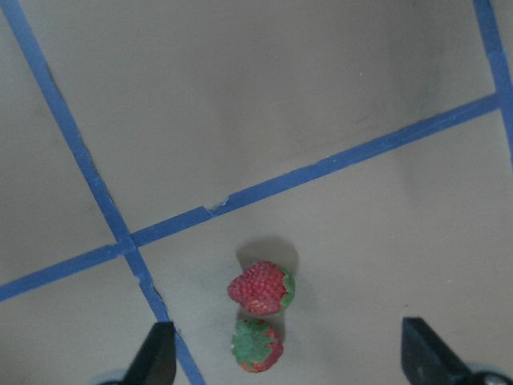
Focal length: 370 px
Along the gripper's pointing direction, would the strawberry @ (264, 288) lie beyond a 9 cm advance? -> No.
